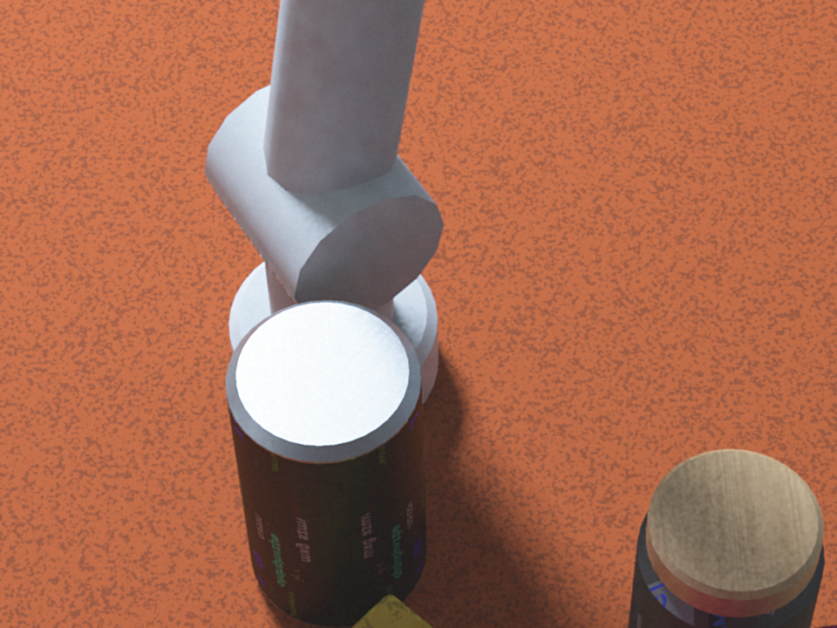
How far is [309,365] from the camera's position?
2.650ft

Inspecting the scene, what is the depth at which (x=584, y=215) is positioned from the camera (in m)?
0.998

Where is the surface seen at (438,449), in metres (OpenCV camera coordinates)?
(0.008, 0.053, 0.932)

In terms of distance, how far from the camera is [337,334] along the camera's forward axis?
2.674 feet

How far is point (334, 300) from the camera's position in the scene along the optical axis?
0.858m

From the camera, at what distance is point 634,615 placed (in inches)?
31.47

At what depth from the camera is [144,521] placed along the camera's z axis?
3.003 feet

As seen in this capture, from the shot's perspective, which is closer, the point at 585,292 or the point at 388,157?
the point at 388,157

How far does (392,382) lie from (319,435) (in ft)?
0.104

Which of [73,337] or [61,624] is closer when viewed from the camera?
[61,624]

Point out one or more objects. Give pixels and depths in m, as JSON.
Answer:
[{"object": "can", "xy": [330, 460], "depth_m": 0.790}]

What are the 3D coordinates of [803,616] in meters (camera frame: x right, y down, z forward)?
(0.123, 0.097, 0.769)

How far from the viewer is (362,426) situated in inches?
31.22

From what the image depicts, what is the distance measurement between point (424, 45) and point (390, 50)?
0.269 metres

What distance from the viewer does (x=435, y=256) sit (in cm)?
98.7

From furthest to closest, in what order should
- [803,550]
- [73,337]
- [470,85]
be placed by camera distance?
[470,85] → [73,337] → [803,550]

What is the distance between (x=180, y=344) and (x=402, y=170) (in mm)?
157

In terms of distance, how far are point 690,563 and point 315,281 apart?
0.578 ft
